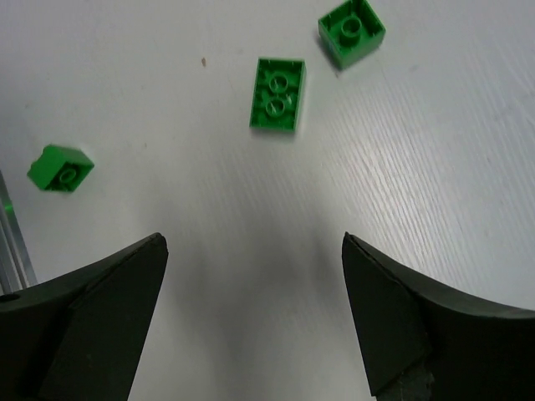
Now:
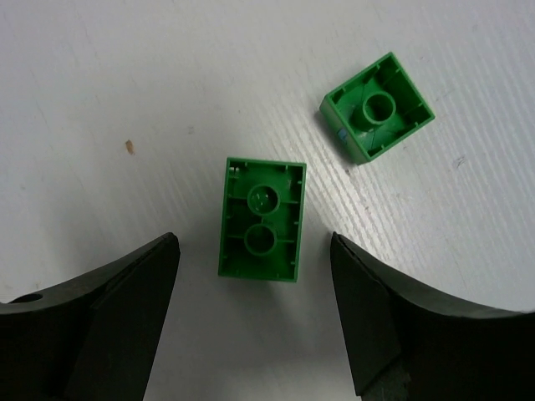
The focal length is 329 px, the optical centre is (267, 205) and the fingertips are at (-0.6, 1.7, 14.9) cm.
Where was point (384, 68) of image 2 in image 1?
[357, 3]
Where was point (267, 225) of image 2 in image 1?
[280, 98]
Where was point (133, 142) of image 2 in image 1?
[206, 58]
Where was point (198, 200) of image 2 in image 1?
[241, 94]
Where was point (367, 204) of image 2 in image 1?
[349, 97]
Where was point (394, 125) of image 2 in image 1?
[362, 38]
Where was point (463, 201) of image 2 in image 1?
[416, 92]
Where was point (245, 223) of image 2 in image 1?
[267, 98]
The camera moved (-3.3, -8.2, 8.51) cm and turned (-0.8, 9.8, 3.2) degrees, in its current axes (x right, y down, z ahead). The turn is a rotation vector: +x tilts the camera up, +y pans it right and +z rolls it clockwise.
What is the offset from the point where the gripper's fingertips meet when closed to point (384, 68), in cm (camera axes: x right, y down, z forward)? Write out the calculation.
In image 1: (357, 3)
Lens distortion: small
With the camera's turn undone = (357, 3) rotated by (0.8, -9.8, -3.2) degrees = (288, -1)
Disparity in x = 288 - 384 = -96 px
Pixels from centre = 288 - 267 = 21 px
Depth = (focal length * move right - pixels from centre * move ahead) / disparity = (329 * (-3.3) - 21 * 8.51) / (-96) = (-1085.7 - 178.71) / (-96) = -1264.41 / (-96) = 13.2 cm
Right of the camera = (x - centre x) * depth / focal length = (384 - 267) * 13.2 / 329 = 4.7 cm
Down from the camera = (y - centre y) * depth / focal length = (68 - 205) * 13.2 / 329 = -5.5 cm
From the fingertips = (right, down, depth) - fingertips = (4.7, -5.5, 13.2) - (-0.6, 1.7, 14.9) = (5.3, -7.2, -1.7) cm
Between the fingers? no
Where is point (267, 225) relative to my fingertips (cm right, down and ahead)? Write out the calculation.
In image 1: (280, 98)
Lens distortion: small
With the camera's turn undone = (280, 98) rotated by (0.8, -9.8, -3.2) degrees = (217, 93)
Disparity in y = 93 - 225 = -132 px
Pixels from centre = 93 - 205 = -112 px
Depth = (focal length * move down - pixels from centre * move ahead) / disparity = (329 * (-8.2) - (-112) * 8.51) / (-132) = (-2697.8 - (-953.12)) / (-132) = -1744.68 / (-132) = 13.2 cm
Right of the camera = (x - centre x) * depth / focal length = (267 - 267) * 13.2 / 329 = 0.0 cm
Down from the camera = (y - centre y) * depth / focal length = (225 - 205) * 13.2 / 329 = 0.8 cm
From the fingertips = (right, down, depth) - fingertips = (0.0, 0.8, 13.2) - (-0.6, 1.7, 14.9) = (0.6, -0.9, -1.7) cm
Between the fingers? no
